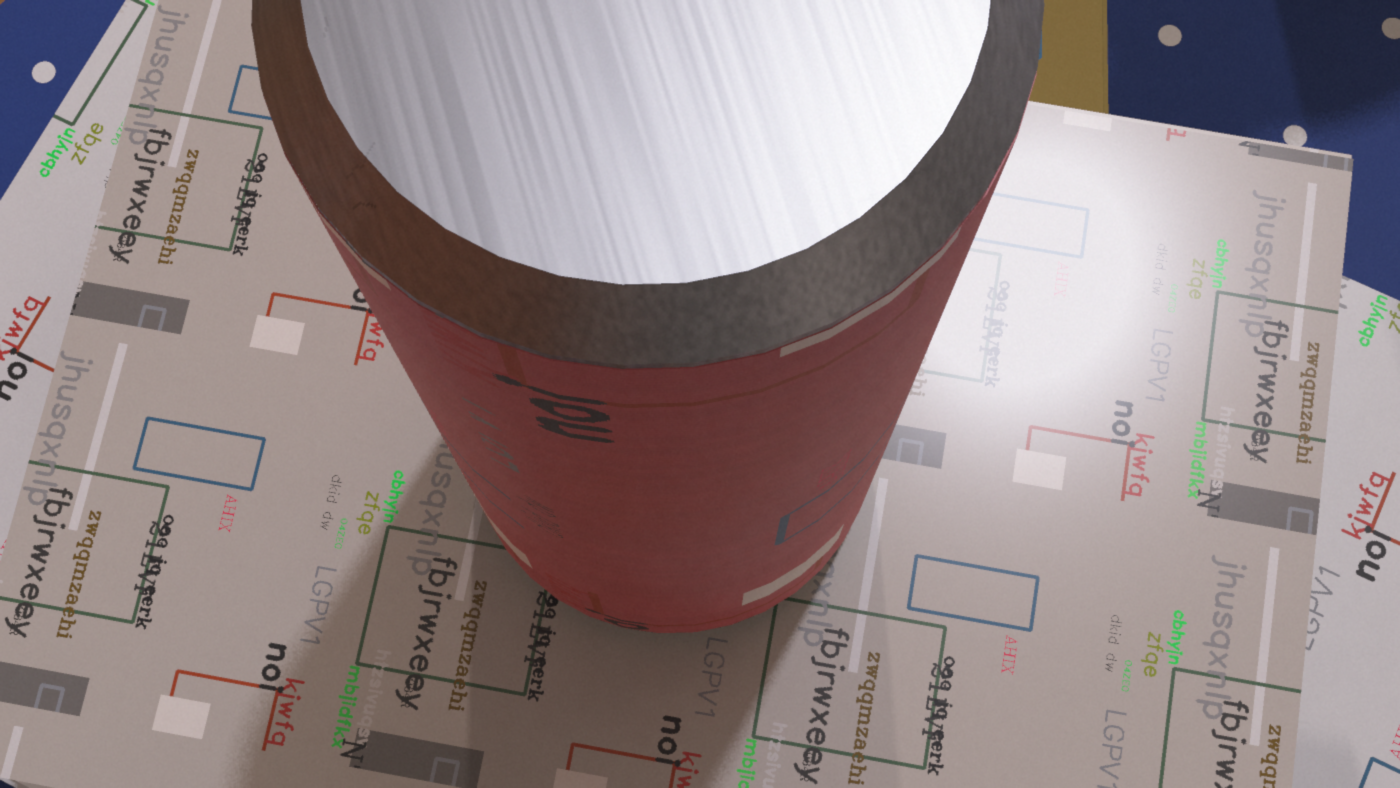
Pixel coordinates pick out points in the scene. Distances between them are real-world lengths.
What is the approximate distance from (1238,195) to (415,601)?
0.412 feet

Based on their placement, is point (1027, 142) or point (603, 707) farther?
point (1027, 142)

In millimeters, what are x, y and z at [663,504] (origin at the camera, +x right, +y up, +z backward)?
(-3, -9, -160)

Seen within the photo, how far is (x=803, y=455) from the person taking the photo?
0.508 feet

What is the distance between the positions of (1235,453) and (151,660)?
5.74 inches

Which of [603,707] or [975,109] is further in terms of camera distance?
[603,707]

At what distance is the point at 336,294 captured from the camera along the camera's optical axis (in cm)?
25.6

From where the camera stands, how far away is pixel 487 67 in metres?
0.12

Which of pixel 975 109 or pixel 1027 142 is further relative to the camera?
pixel 1027 142

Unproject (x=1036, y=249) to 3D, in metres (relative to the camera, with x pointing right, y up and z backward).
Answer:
(0.046, 0.020, -0.258)

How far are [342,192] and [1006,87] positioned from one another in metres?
0.04

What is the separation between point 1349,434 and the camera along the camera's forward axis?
0.30 m

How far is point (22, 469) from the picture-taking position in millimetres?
301

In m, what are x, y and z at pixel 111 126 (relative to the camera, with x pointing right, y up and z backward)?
(-0.100, 0.045, -0.316)

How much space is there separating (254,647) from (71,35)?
0.15 m

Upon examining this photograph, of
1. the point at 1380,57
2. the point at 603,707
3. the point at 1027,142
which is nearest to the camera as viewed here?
the point at 603,707

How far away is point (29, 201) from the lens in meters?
0.31

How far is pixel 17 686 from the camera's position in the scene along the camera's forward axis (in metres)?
0.24

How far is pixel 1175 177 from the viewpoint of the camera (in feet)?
0.85

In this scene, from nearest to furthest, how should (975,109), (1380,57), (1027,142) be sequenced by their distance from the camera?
(975,109) → (1027,142) → (1380,57)

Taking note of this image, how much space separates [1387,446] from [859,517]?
10.6 cm

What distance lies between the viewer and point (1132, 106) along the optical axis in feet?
1.09

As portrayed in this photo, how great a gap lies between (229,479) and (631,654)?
0.192 feet
